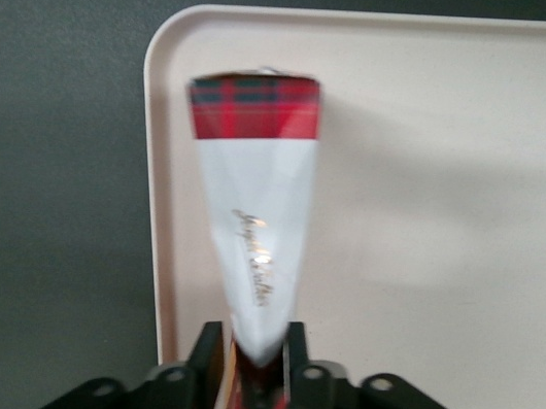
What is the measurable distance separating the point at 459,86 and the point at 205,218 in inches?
6.28

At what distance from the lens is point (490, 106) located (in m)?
0.218

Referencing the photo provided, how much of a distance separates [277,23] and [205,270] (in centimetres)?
14.5

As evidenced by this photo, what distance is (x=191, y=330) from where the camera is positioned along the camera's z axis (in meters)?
0.252

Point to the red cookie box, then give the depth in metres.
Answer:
(257, 238), 0.131 metres

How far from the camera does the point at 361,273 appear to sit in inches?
9.55

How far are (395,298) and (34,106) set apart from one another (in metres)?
0.237

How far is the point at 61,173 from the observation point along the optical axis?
0.231m

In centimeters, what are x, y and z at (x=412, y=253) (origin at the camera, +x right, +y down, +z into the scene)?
(8.4, 3.0, 23.9)

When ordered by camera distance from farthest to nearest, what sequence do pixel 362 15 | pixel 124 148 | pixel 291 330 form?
pixel 124 148
pixel 362 15
pixel 291 330

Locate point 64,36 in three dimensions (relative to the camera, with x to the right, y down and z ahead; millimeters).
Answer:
(-110, -88, 212)

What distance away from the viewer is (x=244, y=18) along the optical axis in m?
0.207

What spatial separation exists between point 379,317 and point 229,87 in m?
0.185

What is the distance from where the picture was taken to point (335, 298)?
246 mm

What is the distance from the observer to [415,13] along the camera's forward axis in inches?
8.14

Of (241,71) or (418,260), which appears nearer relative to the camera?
(241,71)

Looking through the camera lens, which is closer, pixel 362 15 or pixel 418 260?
pixel 362 15

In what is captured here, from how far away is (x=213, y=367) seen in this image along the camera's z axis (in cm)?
13.7
